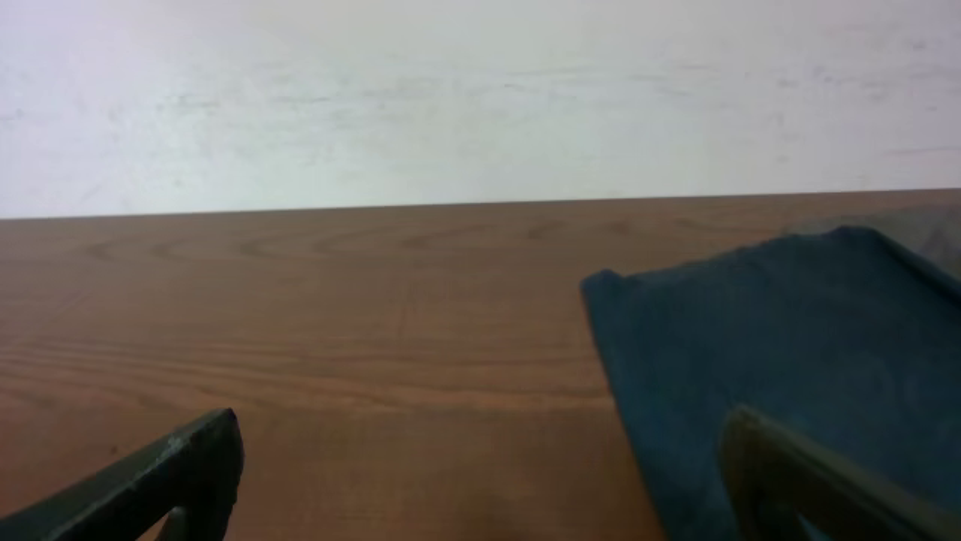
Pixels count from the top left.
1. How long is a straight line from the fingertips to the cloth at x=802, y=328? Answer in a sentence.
The Euclidean distance from the gripper fingertips to the cloth at x=802, y=328 is 36.3 cm.
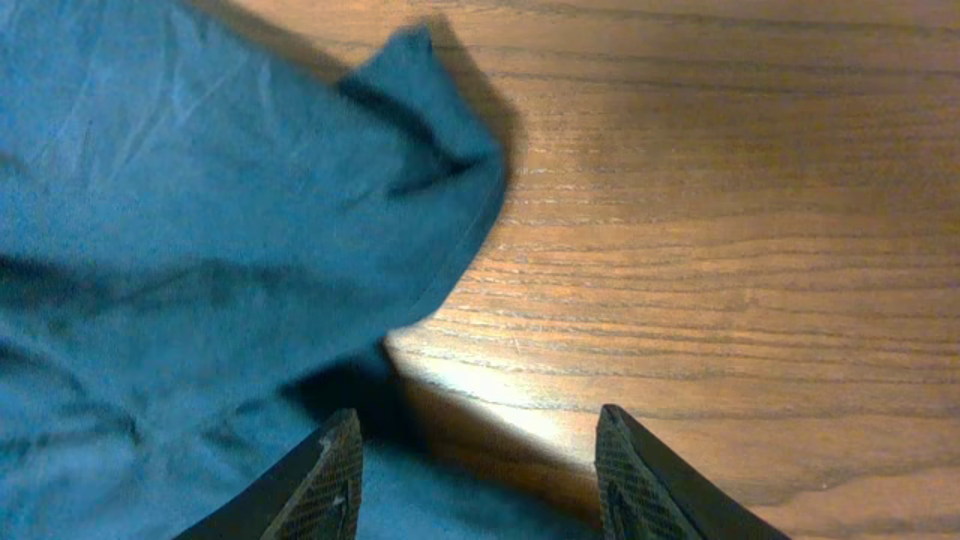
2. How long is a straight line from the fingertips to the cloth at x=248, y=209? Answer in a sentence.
The Euclidean distance from the gripper fingertips to the cloth at x=248, y=209 is 19.8 cm.
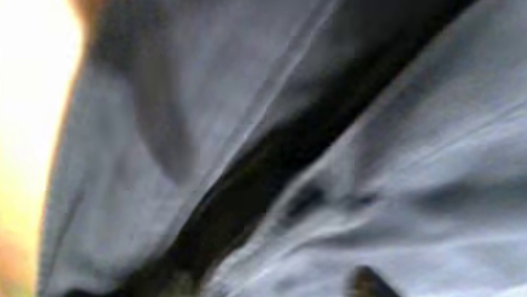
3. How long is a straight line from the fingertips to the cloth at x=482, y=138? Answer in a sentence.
The Euclidean distance from the gripper fingertips to the cloth at x=482, y=138 is 8.4 cm.
